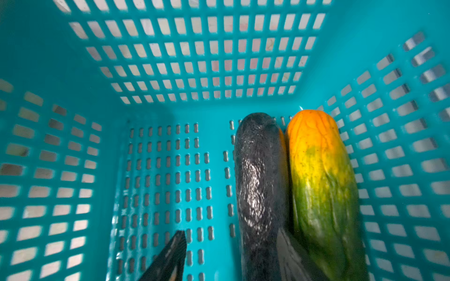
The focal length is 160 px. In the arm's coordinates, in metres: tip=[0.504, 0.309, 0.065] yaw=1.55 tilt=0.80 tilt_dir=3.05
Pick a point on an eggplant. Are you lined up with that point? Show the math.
Eggplant: at (260, 182)
Where the gripper would land, going straight down: (223, 228)
Gap right in the picture ≈ 0.023 m
Gap up in the picture ≈ 0.030 m
Picture right, in the arm's axes = (cos(yaw), sin(yaw)) = (cos(1.55), sin(1.55)) = (0.021, 1.000)
Picture up, in the arm's axes = (-sin(yaw), cos(yaw)) = (-1.000, 0.021)
Move = gap right × picture right + gap up × picture up = 0.023 × (0.021, 1.000) + 0.030 × (-1.000, 0.021) = (-0.030, 0.024) m
Goal = tip + move = (0.504, 0.309) + (-0.030, 0.024) = (0.474, 0.333) m
Length of the move = √((-0.030)² + 0.024²) = 0.038 m
Lined up (within 0.02 m)? 0.038 ≥ 0.02, so no
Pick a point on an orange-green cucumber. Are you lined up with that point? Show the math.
Orange-green cucumber: at (321, 175)
Where the gripper would land, going straight down: (223, 228)
Gap right in the picture ≈ 0.061 m
Gap up in the picture ≈ 0.034 m
Picture right, in the arm's axes = (cos(yaw), sin(yaw)) = (cos(1.55), sin(1.55)) = (0.021, 1.000)
Picture up, in the arm's axes = (-sin(yaw), cos(yaw)) = (-1.000, 0.021)
Move = gap right × picture right + gap up × picture up = 0.061 × (0.021, 1.000) + 0.034 × (-1.000, 0.021) = (-0.033, 0.062) m
Goal = tip + move = (0.504, 0.309) + (-0.033, 0.062) = (0.471, 0.371) m
Length of the move = √((-0.033)² + 0.062²) = 0.070 m
Lined up (within 0.02 m)? 0.070 ≥ 0.02, so no
